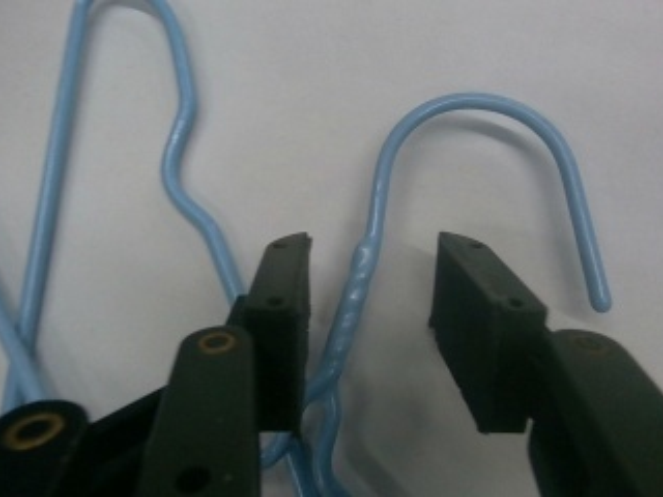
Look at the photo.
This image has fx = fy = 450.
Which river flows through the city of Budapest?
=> The Danube
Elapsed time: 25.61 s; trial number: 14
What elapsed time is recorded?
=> The recorded elapsed time is 25.61 s.
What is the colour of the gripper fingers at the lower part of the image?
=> Black
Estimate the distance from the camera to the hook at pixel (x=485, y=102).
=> I'd estimate 11.7 cm.
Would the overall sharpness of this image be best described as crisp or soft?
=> Soft
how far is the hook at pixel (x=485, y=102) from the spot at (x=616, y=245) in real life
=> Straight line: 4.8 cm.
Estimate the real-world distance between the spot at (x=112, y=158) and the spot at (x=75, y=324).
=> Straight line: 4.7 cm.
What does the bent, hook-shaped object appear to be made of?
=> It appears to be made of metal wire with a smooth coating.
